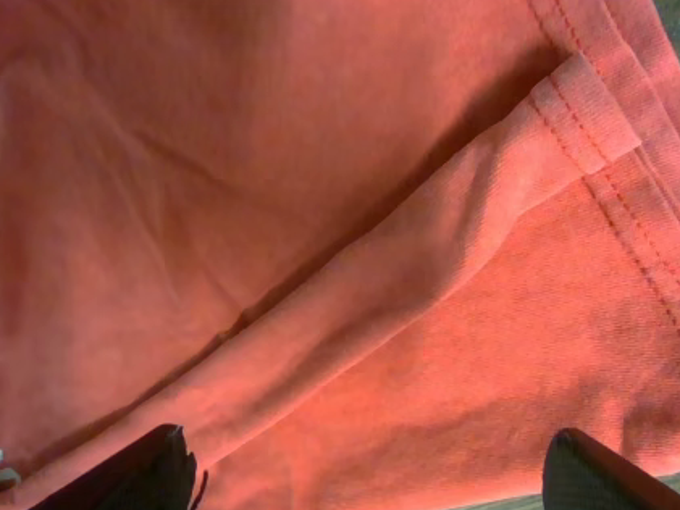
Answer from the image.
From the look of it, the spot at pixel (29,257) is 0.245 meters from the camera.
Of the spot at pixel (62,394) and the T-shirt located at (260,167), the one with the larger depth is the spot at pixel (62,394).
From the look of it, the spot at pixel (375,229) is 0.165 meters from the camera.
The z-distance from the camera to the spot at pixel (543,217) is 0.144 meters.
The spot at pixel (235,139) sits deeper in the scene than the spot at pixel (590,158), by 0.048 meters.
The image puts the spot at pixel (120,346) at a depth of 0.235 meters.
